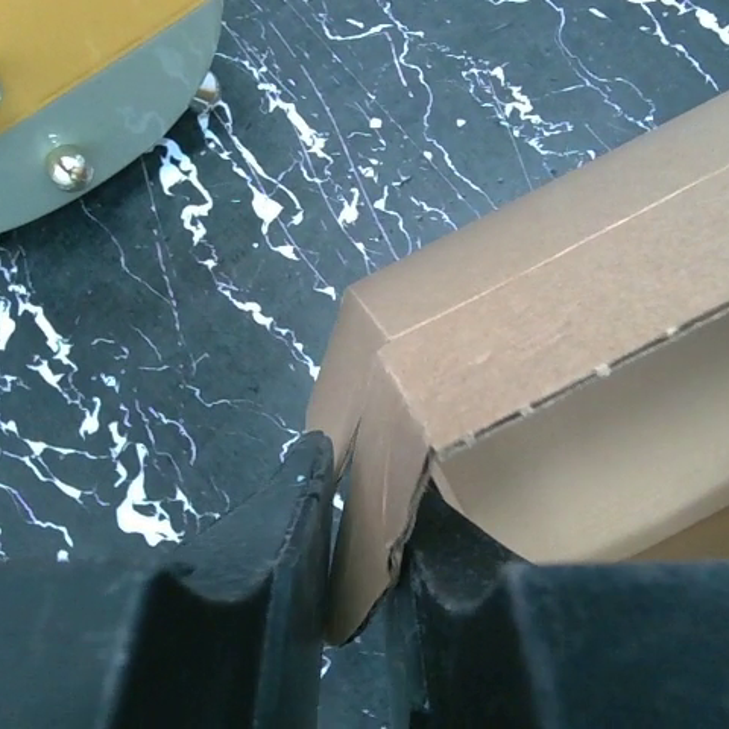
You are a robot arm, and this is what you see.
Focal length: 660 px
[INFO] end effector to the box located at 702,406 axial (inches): 4.8
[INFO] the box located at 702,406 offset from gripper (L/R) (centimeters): 18.0 right
